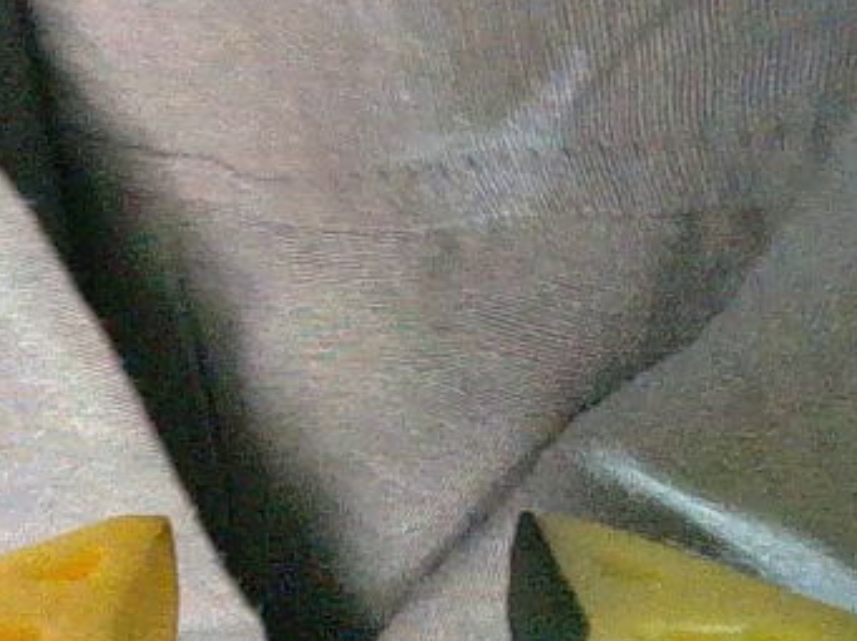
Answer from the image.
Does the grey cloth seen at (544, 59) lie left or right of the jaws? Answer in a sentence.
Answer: The side of the gripper that the grey cloth seen at (544, 59) is on is the right.
